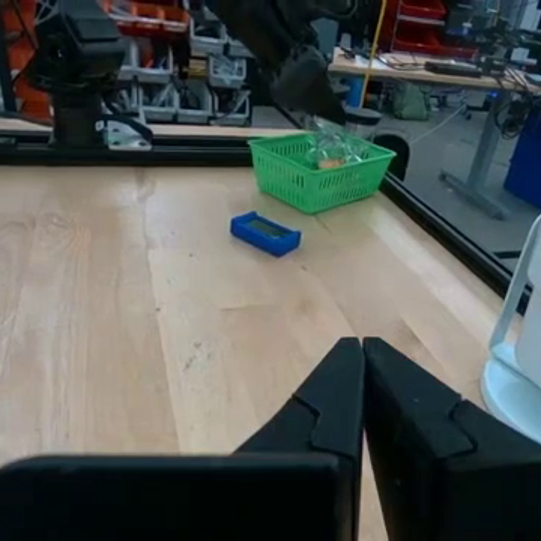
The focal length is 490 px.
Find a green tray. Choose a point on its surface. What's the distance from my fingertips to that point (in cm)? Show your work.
Where the fingertips would meet: at (360, 360), depth ≈ 10.9 cm
Green tray: at (314, 188), depth ≈ 52.7 cm
Forward = object depth − fingertip depth = 52.7 − 10.9 = 41.8 cm
Right of the fingertips ≈ -0.8 cm
Down from the fingertips ≈ -11.2 cm
Total distance = √(forward² + right² + down²) = √(41.8² + (-0.8)² + (-11.2)²) = 43.3 cm
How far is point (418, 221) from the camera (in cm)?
56.8
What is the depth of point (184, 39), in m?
2.026
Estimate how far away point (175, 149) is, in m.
0.620
